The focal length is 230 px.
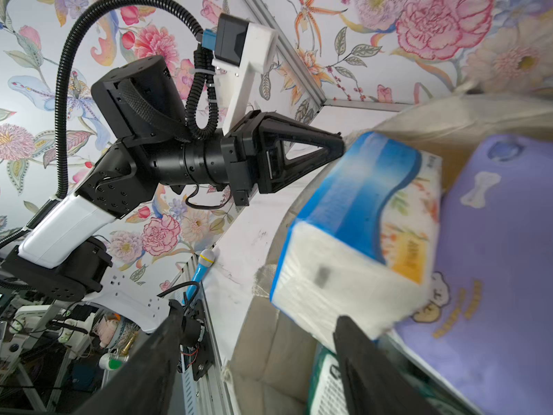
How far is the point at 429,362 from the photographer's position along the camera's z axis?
14.0cm

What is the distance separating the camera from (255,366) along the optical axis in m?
0.191

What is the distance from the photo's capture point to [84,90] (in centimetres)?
57.3

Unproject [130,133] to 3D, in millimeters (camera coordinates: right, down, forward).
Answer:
(-138, -65, 205)

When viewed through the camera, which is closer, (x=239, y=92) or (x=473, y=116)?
(x=473, y=116)

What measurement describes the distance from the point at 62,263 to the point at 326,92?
0.832m

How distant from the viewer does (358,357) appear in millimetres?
80

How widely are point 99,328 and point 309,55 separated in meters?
1.199

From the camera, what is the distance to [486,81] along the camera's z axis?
433 mm

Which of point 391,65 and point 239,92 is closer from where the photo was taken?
point 239,92

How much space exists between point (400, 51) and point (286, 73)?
0.381 metres

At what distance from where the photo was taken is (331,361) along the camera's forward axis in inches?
5.80

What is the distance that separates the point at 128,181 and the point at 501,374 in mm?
296

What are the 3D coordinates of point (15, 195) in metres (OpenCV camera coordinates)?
(-0.731, -0.031, 0.584)

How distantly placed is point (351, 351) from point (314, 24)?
0.720 metres

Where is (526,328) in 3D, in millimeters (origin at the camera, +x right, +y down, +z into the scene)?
(115, 52, 121)

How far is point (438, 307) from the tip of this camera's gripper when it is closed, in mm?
109

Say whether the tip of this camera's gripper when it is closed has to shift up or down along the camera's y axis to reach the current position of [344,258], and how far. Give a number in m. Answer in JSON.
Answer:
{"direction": "up", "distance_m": 0.022}

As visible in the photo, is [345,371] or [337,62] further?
[337,62]

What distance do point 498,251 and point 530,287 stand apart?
1.8cm

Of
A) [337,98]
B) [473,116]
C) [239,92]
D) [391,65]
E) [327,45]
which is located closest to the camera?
[473,116]

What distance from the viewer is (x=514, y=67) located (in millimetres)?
390

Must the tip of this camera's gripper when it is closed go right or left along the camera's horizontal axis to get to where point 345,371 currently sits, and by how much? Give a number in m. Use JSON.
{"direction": "right", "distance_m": 0.033}

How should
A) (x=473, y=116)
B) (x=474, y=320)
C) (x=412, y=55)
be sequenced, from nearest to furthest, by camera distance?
1. (x=474, y=320)
2. (x=473, y=116)
3. (x=412, y=55)

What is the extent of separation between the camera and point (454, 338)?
0.135 meters

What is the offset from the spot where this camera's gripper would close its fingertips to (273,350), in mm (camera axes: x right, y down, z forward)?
(5, 66, 106)

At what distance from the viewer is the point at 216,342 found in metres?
0.601
